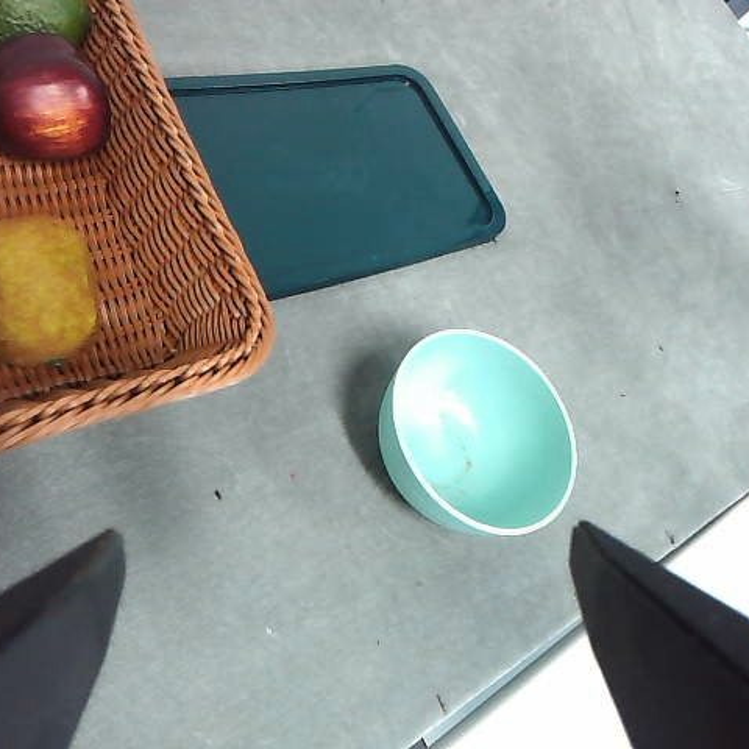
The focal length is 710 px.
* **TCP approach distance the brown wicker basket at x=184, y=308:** 26 cm.
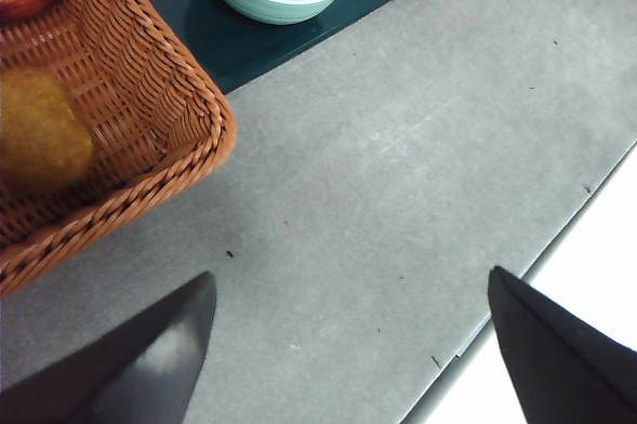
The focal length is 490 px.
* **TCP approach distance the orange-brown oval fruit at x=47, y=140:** 14 cm.
